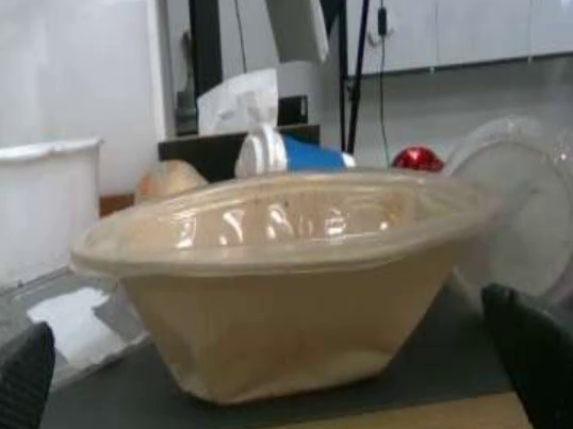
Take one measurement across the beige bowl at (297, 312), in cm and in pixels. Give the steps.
True size ≈ 10.8 cm
Edge pixels: (274, 174), (311, 389)
Size in pixels = sqrt((311 - 274)^2 + (389 - 174)^2) = 218 px
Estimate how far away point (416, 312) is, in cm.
22.4
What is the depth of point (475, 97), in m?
2.851
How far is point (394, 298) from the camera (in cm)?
21.2
